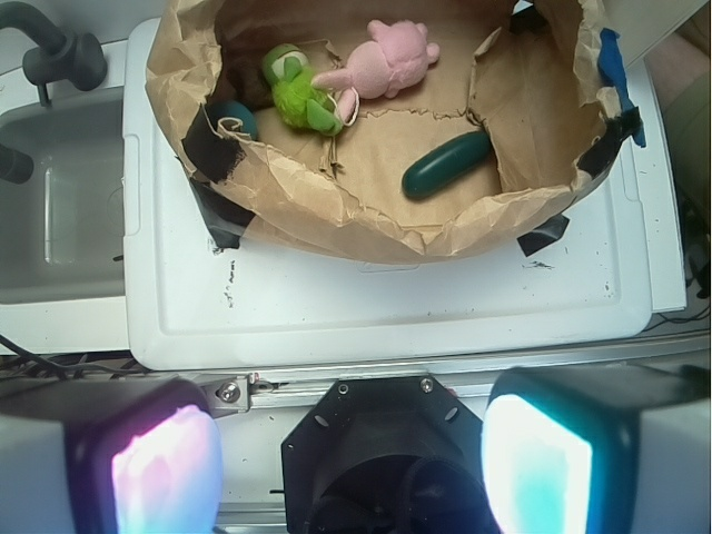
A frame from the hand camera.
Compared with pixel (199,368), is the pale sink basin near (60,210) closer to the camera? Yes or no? No.
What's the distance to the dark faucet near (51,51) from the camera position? Around 26.8 cm.
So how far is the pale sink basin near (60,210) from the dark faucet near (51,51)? ~13.6 cm
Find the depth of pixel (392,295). Roughly 27.4 cm.
